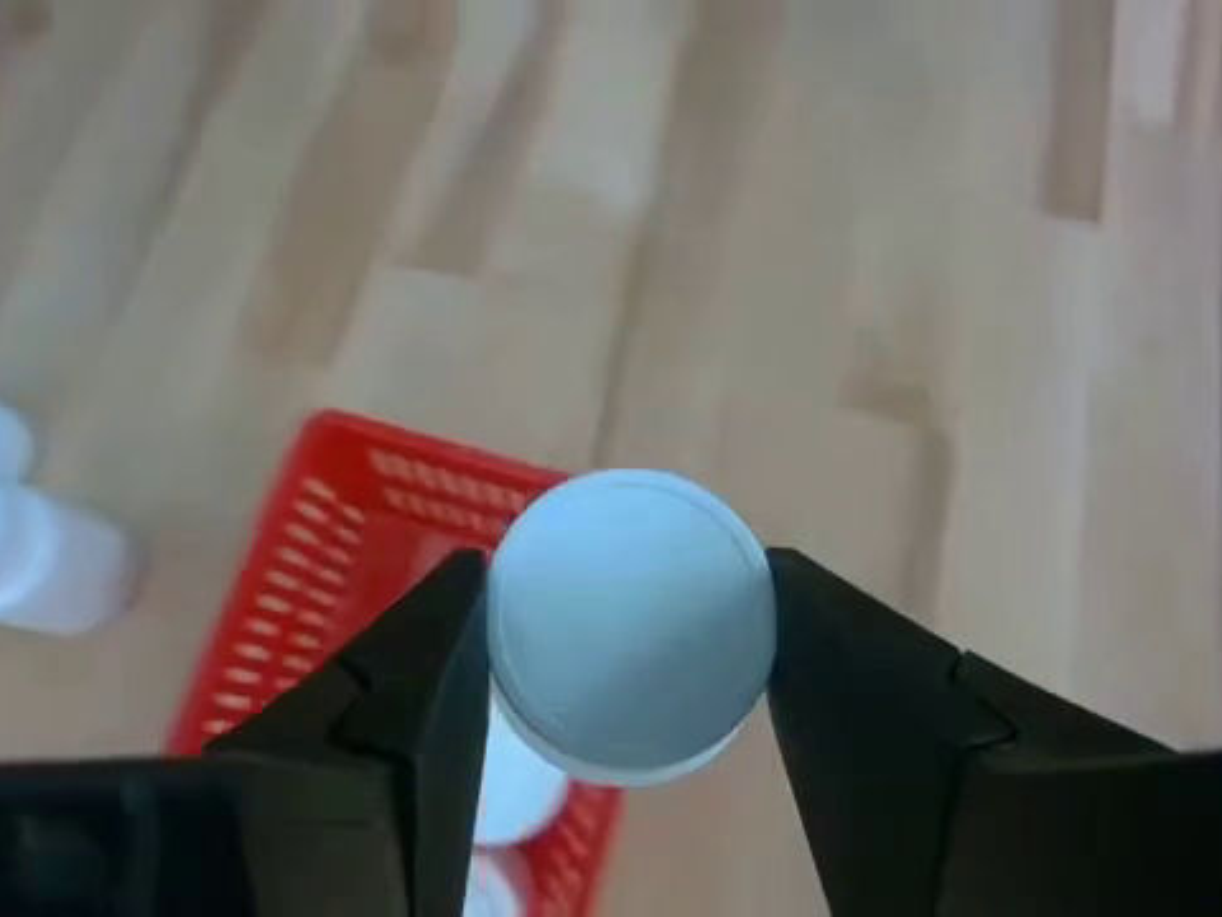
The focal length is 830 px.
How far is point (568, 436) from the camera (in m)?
0.292
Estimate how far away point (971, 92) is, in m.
0.334
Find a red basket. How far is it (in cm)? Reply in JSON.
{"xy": [390, 495], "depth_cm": 26.8}
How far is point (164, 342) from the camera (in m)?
0.309
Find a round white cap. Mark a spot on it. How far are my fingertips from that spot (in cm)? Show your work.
Where the fingertips would meet: at (643, 593), depth ≈ 10.9 cm
Round white cap: at (632, 602), depth ≈ 9.7 cm
Forward = object depth − fingertip depth = 9.7 − 10.9 = -1.2 cm
Right of the fingertips ≈ -0.2 cm
Down from the fingertips ≈ -0.1 cm
Straight-line distance = √(forward² + right² + down²) = √((-1.2)² + (-0.2)² + (-0.1)²) = 1.2 cm
